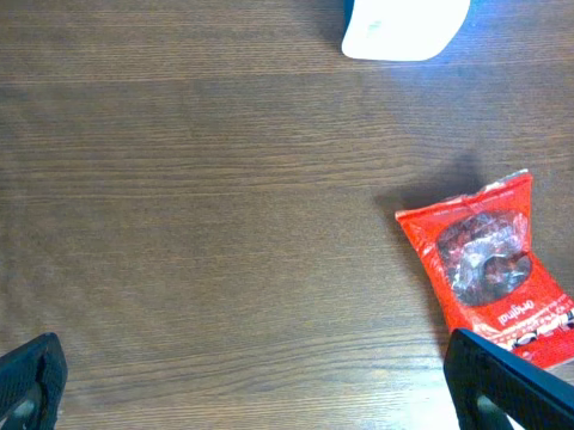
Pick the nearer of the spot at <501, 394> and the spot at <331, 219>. the spot at <501, 394>
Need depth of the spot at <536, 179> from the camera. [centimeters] 37.5 cm
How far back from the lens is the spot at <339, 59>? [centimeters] 36.2 cm
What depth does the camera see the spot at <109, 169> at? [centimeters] 32.9 cm
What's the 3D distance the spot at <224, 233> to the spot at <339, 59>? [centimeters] 19.2 cm
